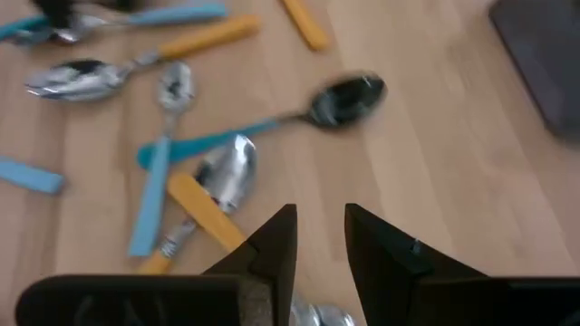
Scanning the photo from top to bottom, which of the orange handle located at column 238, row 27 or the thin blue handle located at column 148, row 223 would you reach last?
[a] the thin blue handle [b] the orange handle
[a]
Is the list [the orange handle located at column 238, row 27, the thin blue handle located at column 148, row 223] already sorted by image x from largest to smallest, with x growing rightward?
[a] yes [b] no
[a]
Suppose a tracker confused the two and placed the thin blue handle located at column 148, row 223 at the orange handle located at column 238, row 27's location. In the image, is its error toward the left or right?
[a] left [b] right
[b]
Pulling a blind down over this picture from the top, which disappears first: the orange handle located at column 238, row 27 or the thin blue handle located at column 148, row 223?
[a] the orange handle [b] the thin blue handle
[a]
